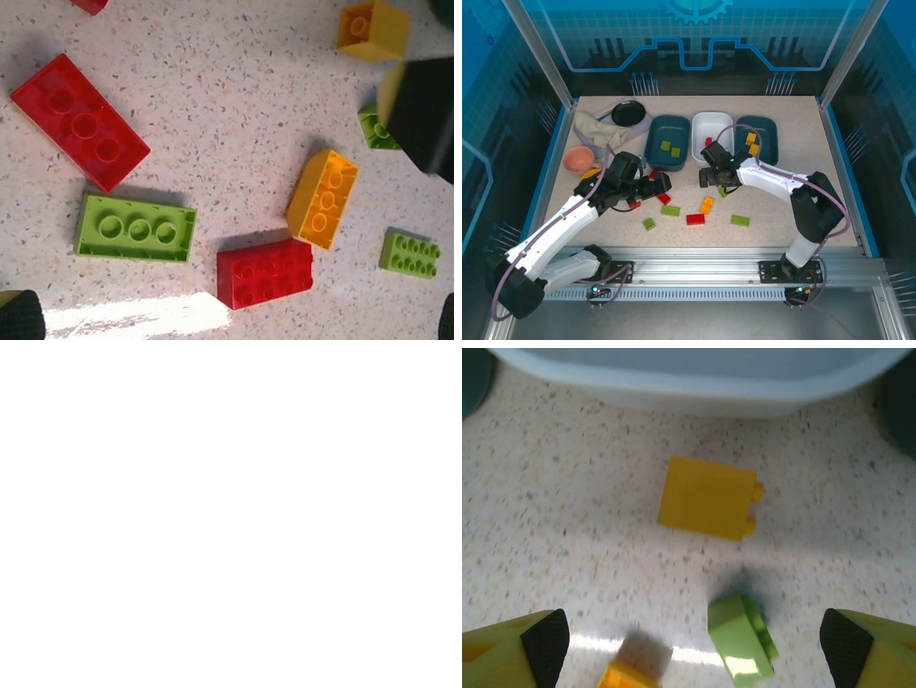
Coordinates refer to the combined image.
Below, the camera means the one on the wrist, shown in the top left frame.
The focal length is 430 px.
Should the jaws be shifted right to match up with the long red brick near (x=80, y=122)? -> No
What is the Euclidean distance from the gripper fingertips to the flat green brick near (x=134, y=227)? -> The gap is 6.1 inches.
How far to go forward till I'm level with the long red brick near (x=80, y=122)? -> The long red brick near (x=80, y=122) is 4.8 inches ahead.
